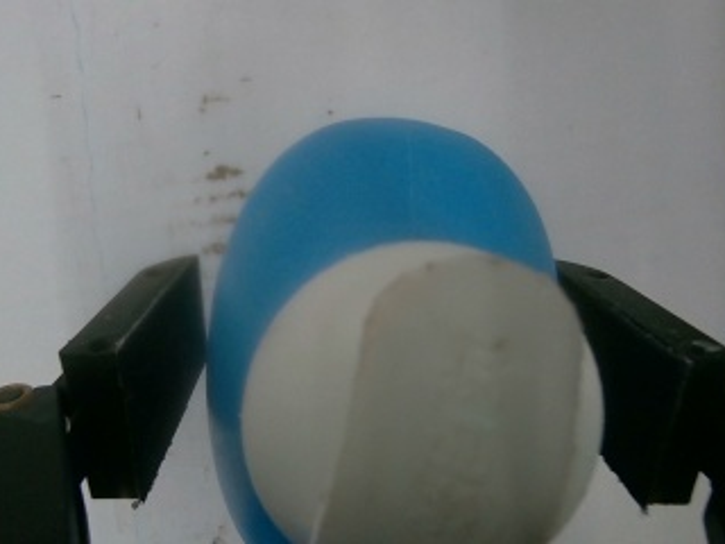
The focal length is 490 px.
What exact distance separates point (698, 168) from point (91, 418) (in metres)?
0.268

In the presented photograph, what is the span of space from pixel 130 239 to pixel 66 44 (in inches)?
3.67

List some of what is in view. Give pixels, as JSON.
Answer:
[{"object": "blue shoulder", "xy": [384, 227]}]

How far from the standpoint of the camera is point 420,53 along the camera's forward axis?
0.226 m

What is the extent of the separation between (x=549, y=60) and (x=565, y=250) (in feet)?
0.286

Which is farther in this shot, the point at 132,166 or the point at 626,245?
the point at 626,245

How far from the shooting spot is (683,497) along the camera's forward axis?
3.25 inches

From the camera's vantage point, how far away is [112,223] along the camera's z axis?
21.9 cm

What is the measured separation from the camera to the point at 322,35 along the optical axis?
0.727 feet

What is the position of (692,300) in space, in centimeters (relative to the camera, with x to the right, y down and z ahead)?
(15.4, 1.3, 24.4)

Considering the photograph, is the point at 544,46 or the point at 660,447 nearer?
the point at 660,447

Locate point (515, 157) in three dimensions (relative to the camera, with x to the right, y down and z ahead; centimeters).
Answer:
(7.0, -5.3, 23.3)

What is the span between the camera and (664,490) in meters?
0.082

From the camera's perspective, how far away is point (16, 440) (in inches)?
2.26

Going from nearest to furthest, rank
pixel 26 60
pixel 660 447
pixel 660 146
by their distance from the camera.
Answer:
pixel 660 447 → pixel 26 60 → pixel 660 146

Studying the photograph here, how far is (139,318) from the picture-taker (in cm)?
7.7

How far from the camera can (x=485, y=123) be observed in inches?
9.07
